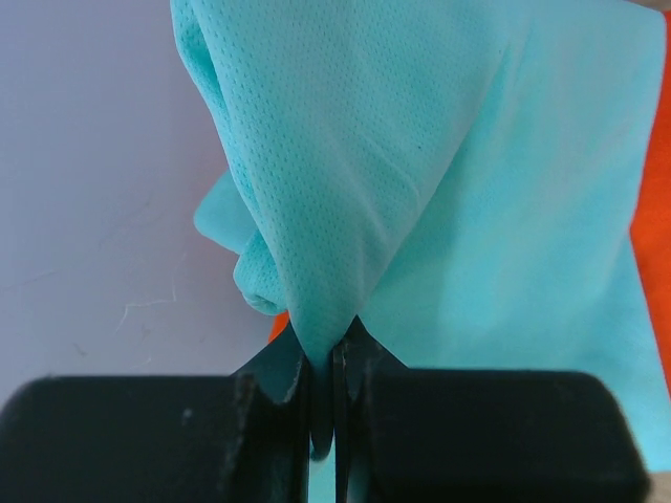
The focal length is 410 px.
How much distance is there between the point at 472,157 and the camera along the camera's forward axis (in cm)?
18.0

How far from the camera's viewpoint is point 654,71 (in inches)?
7.49

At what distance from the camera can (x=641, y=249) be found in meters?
0.198

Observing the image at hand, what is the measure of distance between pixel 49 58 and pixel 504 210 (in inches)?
8.61

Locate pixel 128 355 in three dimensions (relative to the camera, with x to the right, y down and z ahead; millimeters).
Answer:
(-119, 58, 234)

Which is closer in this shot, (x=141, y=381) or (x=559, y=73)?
(x=141, y=381)

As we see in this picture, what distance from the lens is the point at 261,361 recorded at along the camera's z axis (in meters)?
0.088

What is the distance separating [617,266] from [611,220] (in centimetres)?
2.2

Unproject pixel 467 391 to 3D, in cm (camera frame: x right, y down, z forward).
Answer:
(1.1, 1.1, 3.4)

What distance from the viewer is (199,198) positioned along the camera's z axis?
25.9 centimetres

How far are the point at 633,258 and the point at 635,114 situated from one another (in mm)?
68

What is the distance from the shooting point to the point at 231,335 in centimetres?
29.3

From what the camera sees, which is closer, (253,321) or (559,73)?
(559,73)

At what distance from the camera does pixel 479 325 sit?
19.0 centimetres

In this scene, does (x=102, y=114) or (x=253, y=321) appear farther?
(x=253, y=321)

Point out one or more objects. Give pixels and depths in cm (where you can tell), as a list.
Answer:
- mint-green t-shirt (419, 157)
- orange shirt (655, 210): 19.8 cm

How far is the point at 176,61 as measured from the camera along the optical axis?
0.769ft
